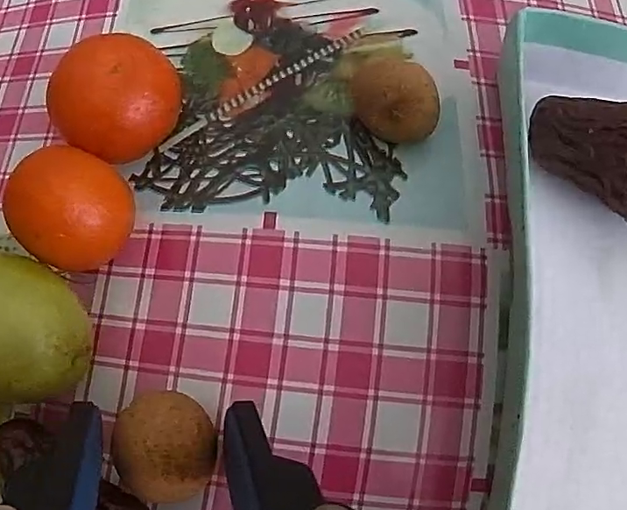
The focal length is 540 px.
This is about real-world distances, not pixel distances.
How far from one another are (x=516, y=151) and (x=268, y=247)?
7.2cm

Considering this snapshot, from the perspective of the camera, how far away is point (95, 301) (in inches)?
5.65

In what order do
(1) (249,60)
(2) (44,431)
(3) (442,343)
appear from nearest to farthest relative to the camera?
1. (2) (44,431)
2. (3) (442,343)
3. (1) (249,60)

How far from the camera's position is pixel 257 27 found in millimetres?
172

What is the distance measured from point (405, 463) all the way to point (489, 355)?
0.116 feet

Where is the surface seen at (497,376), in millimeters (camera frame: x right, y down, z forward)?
(51, 31, 136)

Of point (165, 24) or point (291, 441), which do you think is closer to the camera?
point (291, 441)

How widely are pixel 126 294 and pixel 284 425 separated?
57mm

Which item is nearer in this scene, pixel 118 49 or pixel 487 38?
pixel 118 49

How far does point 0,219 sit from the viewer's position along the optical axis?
0.499 ft

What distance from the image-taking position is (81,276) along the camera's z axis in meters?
0.146

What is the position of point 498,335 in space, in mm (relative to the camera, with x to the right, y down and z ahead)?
(51, 20, 140)

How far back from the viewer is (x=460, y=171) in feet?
0.507

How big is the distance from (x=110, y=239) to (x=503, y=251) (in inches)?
4.20

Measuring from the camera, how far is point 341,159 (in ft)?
0.514

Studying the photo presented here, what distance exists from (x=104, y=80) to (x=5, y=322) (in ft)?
0.231

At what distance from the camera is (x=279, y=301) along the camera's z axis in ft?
0.470

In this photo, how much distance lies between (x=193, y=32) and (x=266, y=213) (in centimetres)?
7.3

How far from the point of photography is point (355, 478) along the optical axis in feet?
0.421

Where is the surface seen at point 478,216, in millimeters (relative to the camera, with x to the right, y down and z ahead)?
(48, -11, 150)

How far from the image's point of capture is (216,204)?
5.99 inches

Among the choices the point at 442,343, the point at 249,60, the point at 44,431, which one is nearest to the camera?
the point at 44,431

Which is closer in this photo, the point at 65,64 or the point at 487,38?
the point at 65,64
